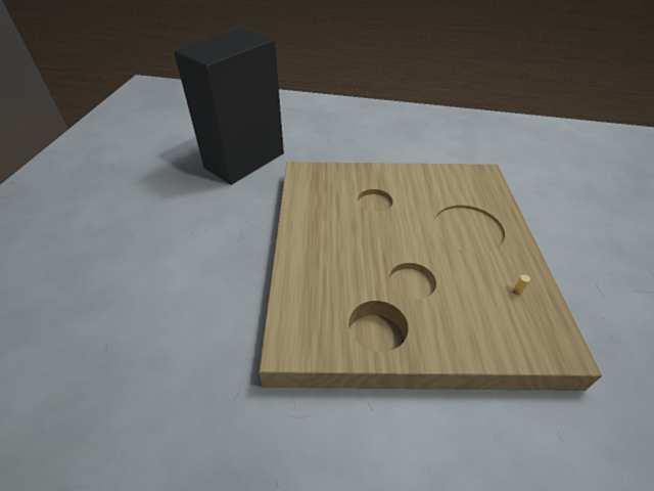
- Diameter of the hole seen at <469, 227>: 5 cm
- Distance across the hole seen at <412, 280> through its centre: 3 cm
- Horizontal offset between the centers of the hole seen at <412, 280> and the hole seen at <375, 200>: 8 cm
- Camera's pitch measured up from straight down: 43 degrees
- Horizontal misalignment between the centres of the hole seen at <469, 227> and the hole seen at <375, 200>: 7 cm
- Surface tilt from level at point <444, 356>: 0 degrees
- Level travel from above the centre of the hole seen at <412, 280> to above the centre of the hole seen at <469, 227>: 7 cm
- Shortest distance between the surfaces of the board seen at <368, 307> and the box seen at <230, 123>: 3 cm
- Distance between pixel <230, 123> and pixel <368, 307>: 18 cm
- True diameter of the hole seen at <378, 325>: 3 cm
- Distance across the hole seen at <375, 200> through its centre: 3 cm
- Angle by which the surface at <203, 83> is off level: 90 degrees
